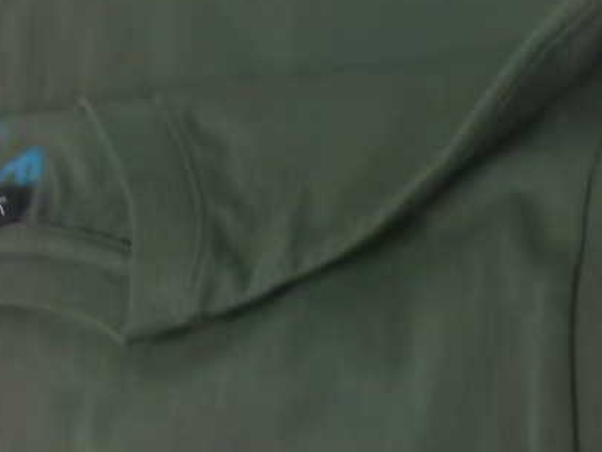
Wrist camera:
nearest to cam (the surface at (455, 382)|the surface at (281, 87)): surface at (455, 382)
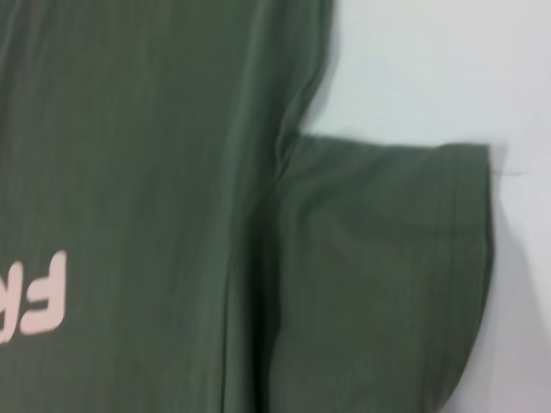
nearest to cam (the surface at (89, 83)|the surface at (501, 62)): surface at (501, 62)
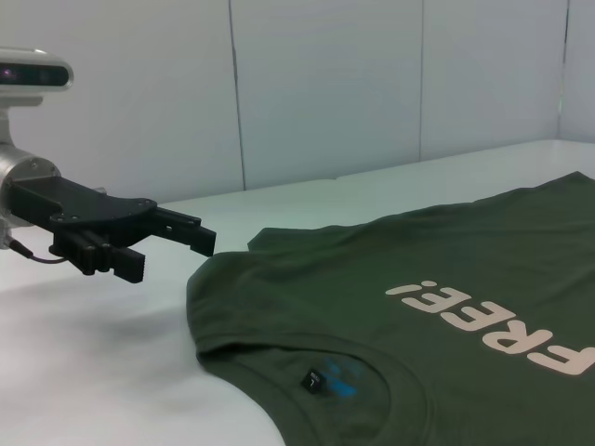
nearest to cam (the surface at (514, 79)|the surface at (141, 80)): surface at (141, 80)
